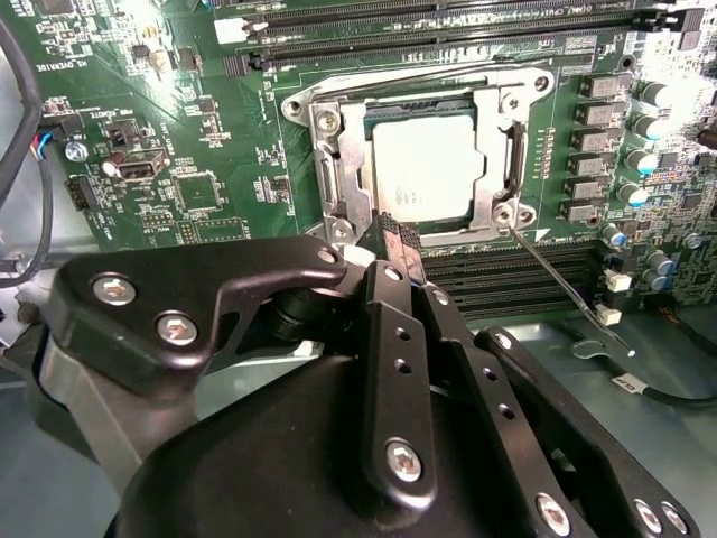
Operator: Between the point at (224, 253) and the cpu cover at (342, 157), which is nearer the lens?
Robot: It looks like the point at (224, 253) is nearer.
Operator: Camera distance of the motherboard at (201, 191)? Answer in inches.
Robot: It's 7.2 in away.
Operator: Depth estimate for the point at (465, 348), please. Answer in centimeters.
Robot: Roughly 10.3 cm from the viewpoint.
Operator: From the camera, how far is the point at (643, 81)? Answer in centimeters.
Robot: Roughly 16.8 cm from the viewpoint.
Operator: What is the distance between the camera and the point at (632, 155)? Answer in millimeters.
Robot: About 181 mm.
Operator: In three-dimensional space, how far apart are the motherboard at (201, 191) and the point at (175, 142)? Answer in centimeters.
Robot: Roughly 2.1 cm in a straight line.
